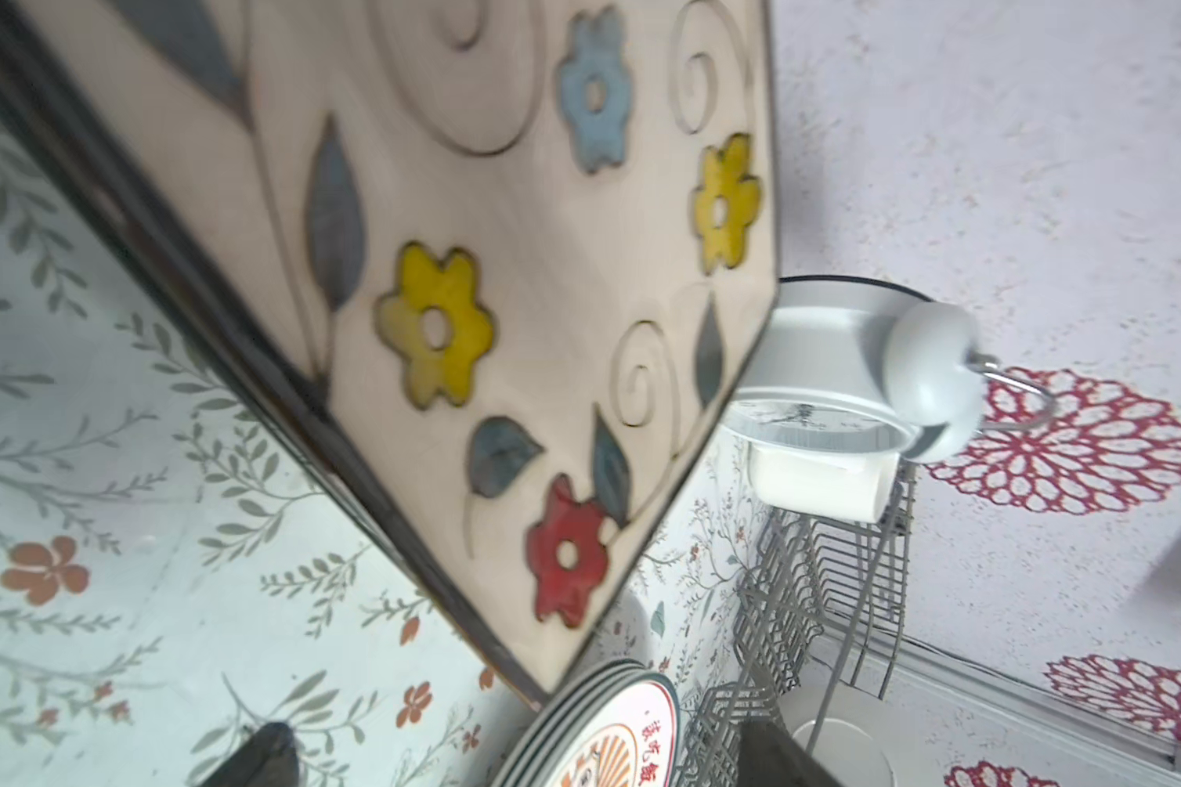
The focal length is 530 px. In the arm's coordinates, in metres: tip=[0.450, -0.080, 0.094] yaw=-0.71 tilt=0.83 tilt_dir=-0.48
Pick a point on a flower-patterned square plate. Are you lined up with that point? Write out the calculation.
Flower-patterned square plate: pixel (435, 196)
Where the gripper would land if it went straight down: (314, 573)
Offset right in the picture ≈ 0.014 m
Offset up in the picture ≈ 0.090 m
Picture right, in the arm's axes = (cos(yaw), sin(yaw)) = (cos(-0.71), sin(-0.71)) = (0.758, -0.652)
Picture up, in the arm's axes = (-sin(yaw), cos(yaw)) = (0.652, 0.758)
Move = offset right × picture right + offset up × picture up = 0.014 × (0.758, -0.652) + 0.090 × (0.652, 0.758) = (0.069, 0.059) m
Target = tip + move = (0.450, -0.080) + (0.069, 0.059) = (0.519, -0.021) m
Distance to move = √(0.069² + 0.059²) = 0.091 m
Lined up (within 0.02 m)? 0.091 ≥ 0.02, so no
